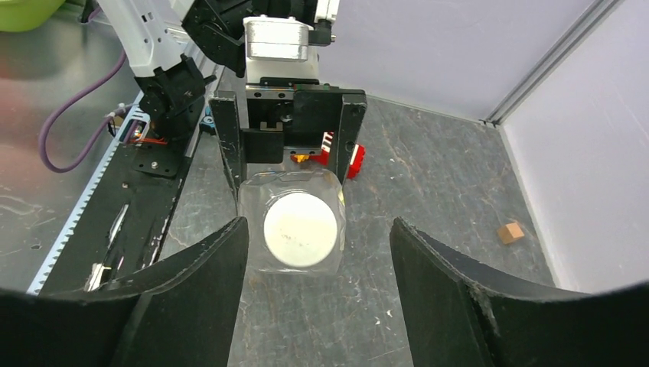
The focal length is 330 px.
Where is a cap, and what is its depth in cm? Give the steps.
Location: (301, 229)
Edges: (273, 203), (326, 256)
Size in the image = sqrt((326 - 273)^2 + (256 - 203)^2) = 75 px
Real size: about 4.0 cm
Depth = focal length * real size / size in the image = 330 * 4.0 / 75 = 17.6 cm
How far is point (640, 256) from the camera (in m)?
0.53
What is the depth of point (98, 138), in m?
0.54
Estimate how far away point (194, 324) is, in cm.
8.6
